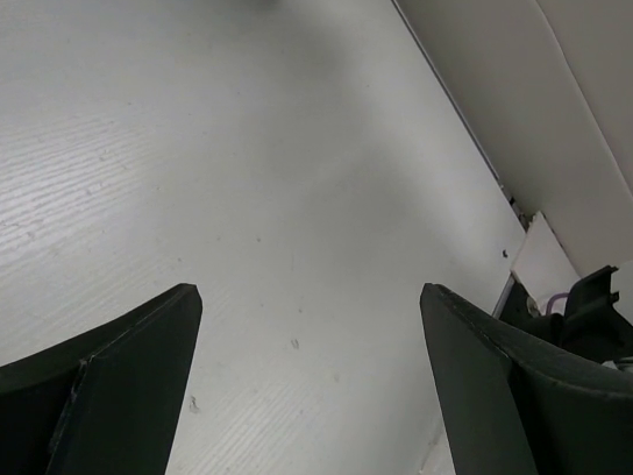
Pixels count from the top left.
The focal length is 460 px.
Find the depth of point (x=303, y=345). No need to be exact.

around 34 centimetres

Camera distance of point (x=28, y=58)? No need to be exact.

around 28 centimetres

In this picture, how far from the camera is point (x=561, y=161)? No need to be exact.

around 69 centimetres

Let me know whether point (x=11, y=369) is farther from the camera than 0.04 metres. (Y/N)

Y

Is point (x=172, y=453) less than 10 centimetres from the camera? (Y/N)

N

